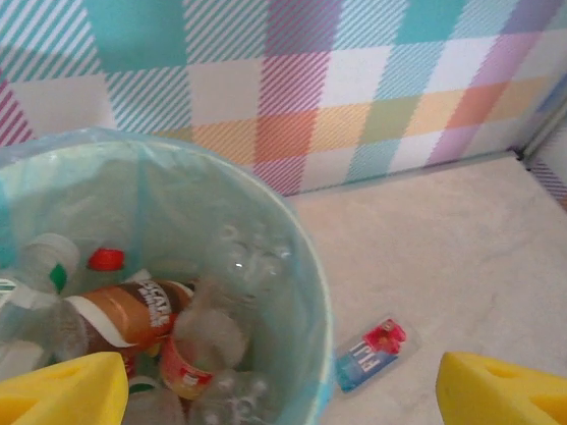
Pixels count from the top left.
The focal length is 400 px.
the bin near (309,314) depth from viewpoint: 25.4 centimetres.
the surface at (288,268) range from camera: 27.5 centimetres.
the bin near (309,314) → the surface at (288,268) length: 3.7 centimetres.
